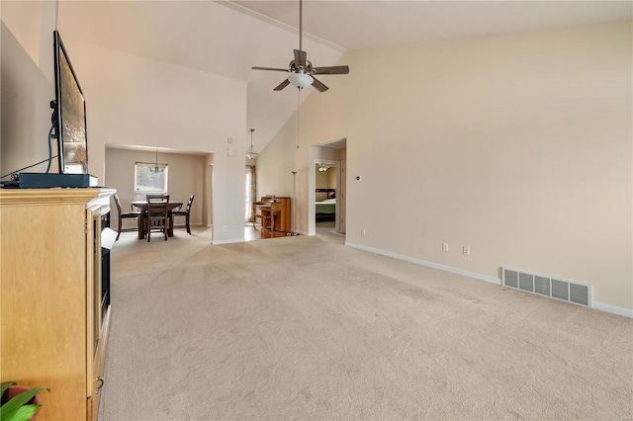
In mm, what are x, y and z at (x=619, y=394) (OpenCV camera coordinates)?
(1665, 1013, 1492)

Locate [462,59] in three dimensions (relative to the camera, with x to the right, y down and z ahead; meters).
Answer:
(1.98, -2.05, 3.69)

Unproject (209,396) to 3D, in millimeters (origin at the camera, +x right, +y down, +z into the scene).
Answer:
(-572, 994, 1449)

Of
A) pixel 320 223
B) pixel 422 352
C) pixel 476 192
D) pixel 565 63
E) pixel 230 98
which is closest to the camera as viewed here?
pixel 422 352

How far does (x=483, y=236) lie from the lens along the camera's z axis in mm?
3531

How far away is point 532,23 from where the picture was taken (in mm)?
2895

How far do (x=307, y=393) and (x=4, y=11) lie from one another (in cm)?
322

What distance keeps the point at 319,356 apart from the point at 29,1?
3726 mm

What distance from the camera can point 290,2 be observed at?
12.2 ft

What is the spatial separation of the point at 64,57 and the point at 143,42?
3.61 metres

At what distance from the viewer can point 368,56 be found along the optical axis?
16.6 ft

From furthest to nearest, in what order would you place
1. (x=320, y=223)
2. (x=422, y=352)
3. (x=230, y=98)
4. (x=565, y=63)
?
(x=320, y=223) > (x=230, y=98) > (x=565, y=63) > (x=422, y=352)

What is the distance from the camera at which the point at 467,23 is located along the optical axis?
3262mm

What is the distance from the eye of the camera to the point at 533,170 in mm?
3066

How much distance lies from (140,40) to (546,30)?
562 centimetres

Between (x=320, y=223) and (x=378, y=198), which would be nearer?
(x=378, y=198)

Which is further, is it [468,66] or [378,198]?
[378,198]

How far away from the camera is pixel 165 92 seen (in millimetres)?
5055

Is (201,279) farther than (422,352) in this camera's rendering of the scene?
Yes

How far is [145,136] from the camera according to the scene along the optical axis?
16.1ft

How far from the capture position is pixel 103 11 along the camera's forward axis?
12.5 feet

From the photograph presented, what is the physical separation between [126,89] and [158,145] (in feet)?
3.37

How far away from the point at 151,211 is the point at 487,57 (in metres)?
6.51
